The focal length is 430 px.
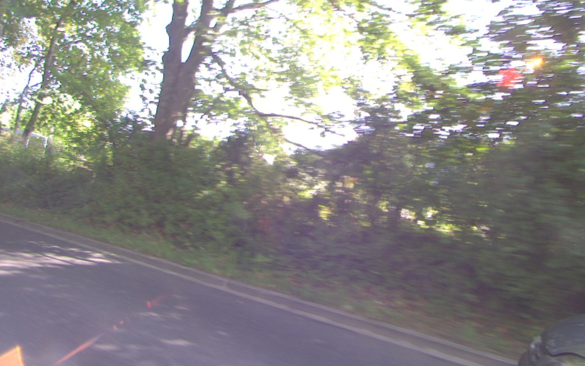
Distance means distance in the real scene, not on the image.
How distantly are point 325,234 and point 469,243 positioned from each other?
2.29 meters

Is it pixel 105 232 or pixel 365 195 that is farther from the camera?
pixel 105 232

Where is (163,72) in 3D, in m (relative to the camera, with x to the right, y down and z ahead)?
(-2.79, -2.31, 9.65)

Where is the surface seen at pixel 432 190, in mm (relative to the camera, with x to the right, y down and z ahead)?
(1867, 103, 5612)

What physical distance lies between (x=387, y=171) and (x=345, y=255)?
4.64ft

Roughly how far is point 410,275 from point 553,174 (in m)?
2.30

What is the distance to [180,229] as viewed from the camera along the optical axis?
8.36 meters

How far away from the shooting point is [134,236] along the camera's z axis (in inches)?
337

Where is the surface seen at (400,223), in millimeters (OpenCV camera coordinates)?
(1840, 670, 7191)

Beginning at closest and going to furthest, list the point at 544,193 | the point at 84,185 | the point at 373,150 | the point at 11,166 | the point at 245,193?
the point at 544,193 < the point at 373,150 < the point at 245,193 < the point at 84,185 < the point at 11,166

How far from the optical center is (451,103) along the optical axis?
6.04m

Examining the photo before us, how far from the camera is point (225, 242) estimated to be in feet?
24.7

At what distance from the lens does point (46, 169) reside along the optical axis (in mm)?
11824

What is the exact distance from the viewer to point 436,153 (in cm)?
598

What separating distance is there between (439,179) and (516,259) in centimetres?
138

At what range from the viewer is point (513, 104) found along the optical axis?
5183 millimetres

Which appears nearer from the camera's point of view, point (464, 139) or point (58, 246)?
point (464, 139)

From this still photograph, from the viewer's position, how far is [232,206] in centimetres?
778

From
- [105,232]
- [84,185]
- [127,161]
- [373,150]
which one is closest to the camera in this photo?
[373,150]

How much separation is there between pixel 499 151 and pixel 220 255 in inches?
184

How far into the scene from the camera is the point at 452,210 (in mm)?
5770

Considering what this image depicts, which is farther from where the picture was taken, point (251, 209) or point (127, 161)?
point (127, 161)

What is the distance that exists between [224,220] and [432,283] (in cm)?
373
